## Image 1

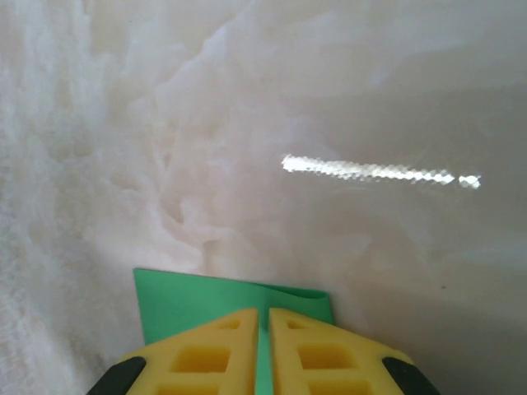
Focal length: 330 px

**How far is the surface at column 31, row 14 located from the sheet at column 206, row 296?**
17.7 cm or so.

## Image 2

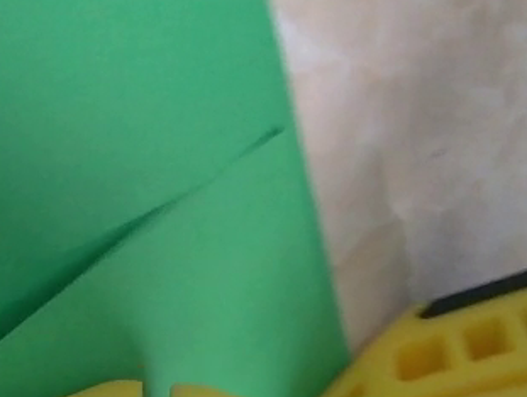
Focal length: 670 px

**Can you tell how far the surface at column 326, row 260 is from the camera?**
Maybe 12.9 cm.

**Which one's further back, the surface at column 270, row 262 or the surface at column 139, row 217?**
The surface at column 270, row 262 is further.

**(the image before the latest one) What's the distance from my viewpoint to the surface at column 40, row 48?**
The camera is 16.8 cm from the surface at column 40, row 48.

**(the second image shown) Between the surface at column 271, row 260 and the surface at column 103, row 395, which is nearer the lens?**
The surface at column 103, row 395 is in front.

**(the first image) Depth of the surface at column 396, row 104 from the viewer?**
6.7 cm from the camera.

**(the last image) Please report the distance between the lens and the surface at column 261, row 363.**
Looks like 12.0 cm.

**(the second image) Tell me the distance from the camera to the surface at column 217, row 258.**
Looks like 10.8 cm.

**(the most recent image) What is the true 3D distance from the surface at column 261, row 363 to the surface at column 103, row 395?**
4.3 cm or so.

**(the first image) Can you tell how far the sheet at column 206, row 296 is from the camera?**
The camera is 11.0 cm from the sheet at column 206, row 296.

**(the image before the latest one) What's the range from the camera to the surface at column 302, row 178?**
Maybe 8.3 cm.

